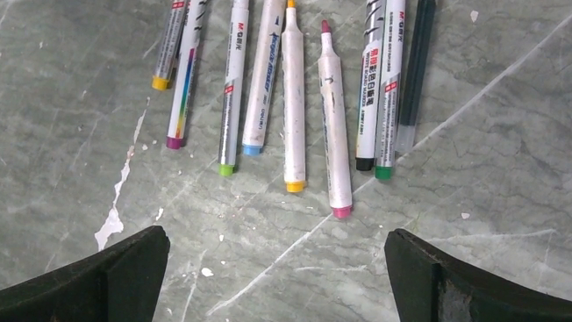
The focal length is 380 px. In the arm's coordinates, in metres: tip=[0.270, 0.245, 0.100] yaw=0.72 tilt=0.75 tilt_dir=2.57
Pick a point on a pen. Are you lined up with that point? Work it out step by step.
Pen: at (239, 16)
Going straight down, the gripper lands at: (320, 196)
Error right in the image ≈ -0.046 m
Error up in the image ≈ 0.105 m
Image right, in the arm's axes = (cos(yaw), sin(yaw)) = (cos(0.72), sin(0.72)) = (0.752, 0.659)
Image up, in the arm's axes = (-sin(yaw), cos(yaw)) = (-0.659, 0.752)
Move = error right * image right + error up * image up = -0.046 * (0.752, 0.659) + 0.105 * (-0.659, 0.752) = (-0.104, 0.049) m
Target = tip + move = (0.270, 0.245) + (-0.104, 0.049) = (0.166, 0.294) m
Distance to move = sqrt((-0.104)^2 + 0.049^2) = 0.115 m
Lined up (within 0.02 m)? 0.115 >= 0.02, so no
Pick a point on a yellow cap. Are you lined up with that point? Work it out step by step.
Yellow cap: at (296, 187)
Going straight down, the gripper lands at: (320, 196)
Error right in the image ≈ -0.013 m
Error up in the image ≈ 0.006 m
Image right, in the arm's axes = (cos(yaw), sin(yaw)) = (cos(0.72), sin(0.72)) = (0.752, 0.659)
Image up, in the arm's axes = (-sin(yaw), cos(yaw)) = (-0.659, 0.752)
Move = error right * image right + error up * image up = -0.013 * (0.752, 0.659) + 0.006 * (-0.659, 0.752) = (-0.014, -0.004) m
Target = tip + move = (0.270, 0.245) + (-0.014, -0.004) = (0.256, 0.241) m
Distance to move = sqrt((-0.014)^2 + (-0.004)^2) = 0.015 m
Lined up (within 0.02 m)? 0.015 < 0.02, so yes
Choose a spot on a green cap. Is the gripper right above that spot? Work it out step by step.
Green cap: at (383, 171)
Going straight down, the gripper lands at: (320, 196)
Error right in the image ≈ 0.039 m
Error up in the image ≈ 0.017 m
Image right, in the arm's axes = (cos(yaw), sin(yaw)) = (cos(0.72), sin(0.72)) = (0.752, 0.659)
Image up, in the arm's axes = (-sin(yaw), cos(yaw)) = (-0.659, 0.752)
Move = error right * image right + error up * image up = 0.039 * (0.752, 0.659) + 0.017 * (-0.659, 0.752) = (0.018, 0.038) m
Target = tip + move = (0.270, 0.245) + (0.018, 0.038) = (0.288, 0.283) m
Distance to move = sqrt(0.018^2 + 0.038^2) = 0.042 m
Lined up (within 0.02 m)? 0.042 >= 0.02, so no
